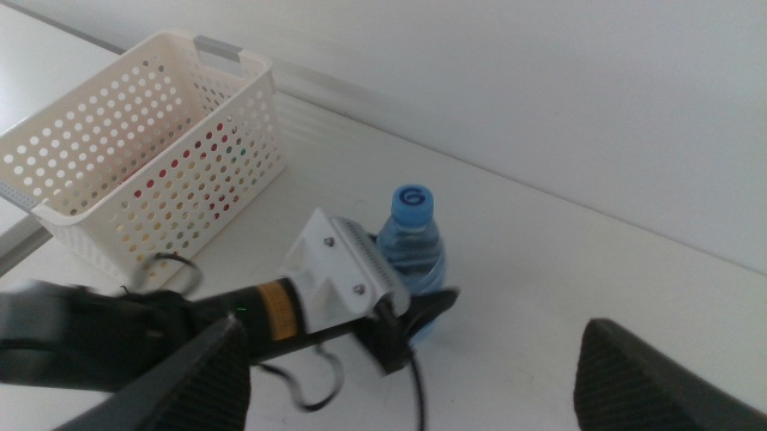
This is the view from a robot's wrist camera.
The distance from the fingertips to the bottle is 12.0 inches.
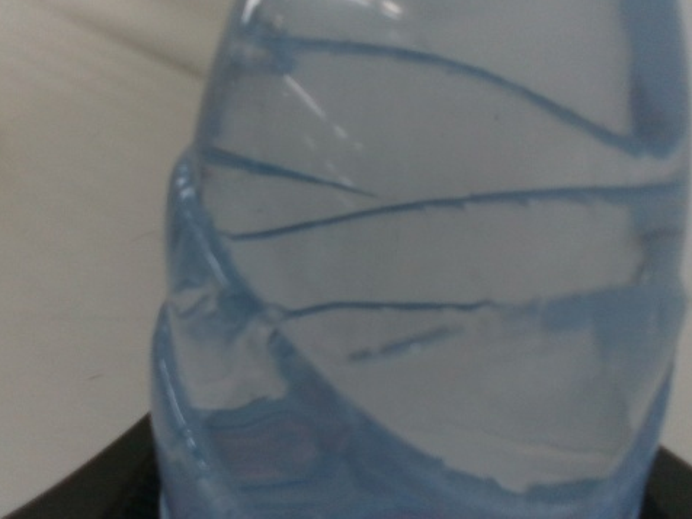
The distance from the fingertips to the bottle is 4.8 inches.
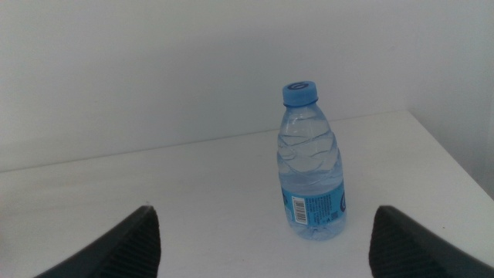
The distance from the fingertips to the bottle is 8.6 inches.
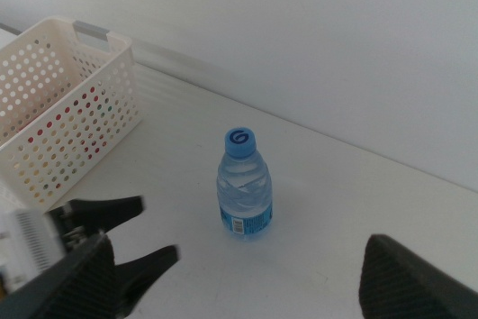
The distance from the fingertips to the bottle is 12.3 inches.
